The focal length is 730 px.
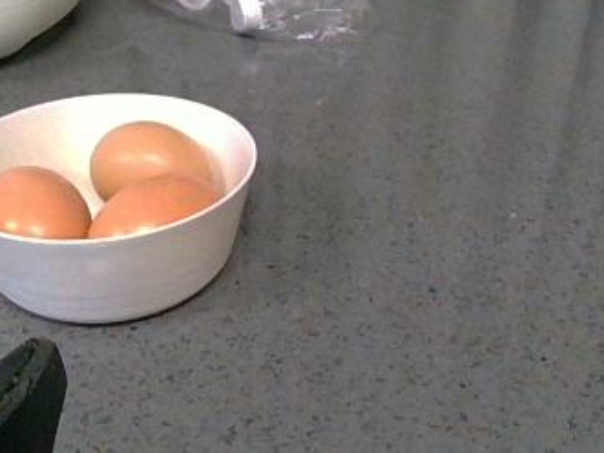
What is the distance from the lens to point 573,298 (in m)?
0.29

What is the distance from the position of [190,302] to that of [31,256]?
66 mm

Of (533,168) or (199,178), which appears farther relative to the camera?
(533,168)

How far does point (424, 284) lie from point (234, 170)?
89 millimetres

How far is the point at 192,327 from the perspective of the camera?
265 millimetres

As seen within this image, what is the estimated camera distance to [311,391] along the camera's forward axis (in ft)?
0.79

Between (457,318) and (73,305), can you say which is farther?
(457,318)

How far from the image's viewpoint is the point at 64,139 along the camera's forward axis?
12.45 inches

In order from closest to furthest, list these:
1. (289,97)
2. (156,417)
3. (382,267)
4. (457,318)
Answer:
(156,417) < (457,318) < (382,267) < (289,97)

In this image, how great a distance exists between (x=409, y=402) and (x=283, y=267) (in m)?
0.08

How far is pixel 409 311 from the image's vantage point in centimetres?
27.8

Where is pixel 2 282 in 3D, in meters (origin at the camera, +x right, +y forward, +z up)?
(-0.105, 0.252, -0.019)

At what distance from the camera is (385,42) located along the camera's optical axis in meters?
0.54

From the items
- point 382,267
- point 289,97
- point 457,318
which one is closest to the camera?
point 457,318

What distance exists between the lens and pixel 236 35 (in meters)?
0.54

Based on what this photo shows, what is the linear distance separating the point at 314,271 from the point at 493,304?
0.07 m

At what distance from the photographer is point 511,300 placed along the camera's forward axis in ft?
0.94

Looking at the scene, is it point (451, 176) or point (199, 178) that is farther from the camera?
point (451, 176)

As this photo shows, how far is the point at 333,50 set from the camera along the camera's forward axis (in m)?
0.52

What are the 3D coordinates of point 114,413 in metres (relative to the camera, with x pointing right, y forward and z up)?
(-0.059, 0.230, -0.059)

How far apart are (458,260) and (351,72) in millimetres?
219

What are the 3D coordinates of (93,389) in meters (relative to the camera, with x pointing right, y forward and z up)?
(-0.068, 0.239, -0.054)

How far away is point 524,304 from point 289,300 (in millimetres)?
91
